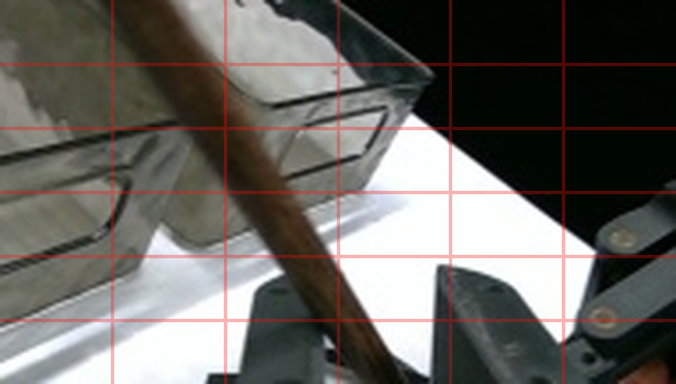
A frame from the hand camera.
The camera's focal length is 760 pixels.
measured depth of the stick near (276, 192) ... 3.0 inches
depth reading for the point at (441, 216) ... 18.1 inches
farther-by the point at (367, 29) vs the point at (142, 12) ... 14.5 inches
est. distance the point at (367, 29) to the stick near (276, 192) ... 14.5 inches
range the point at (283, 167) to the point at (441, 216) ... 5.7 inches
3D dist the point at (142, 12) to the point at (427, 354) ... 11.8 inches
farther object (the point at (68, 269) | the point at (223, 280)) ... the point at (223, 280)
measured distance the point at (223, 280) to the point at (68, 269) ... 3.2 inches
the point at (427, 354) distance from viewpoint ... 13.6 inches
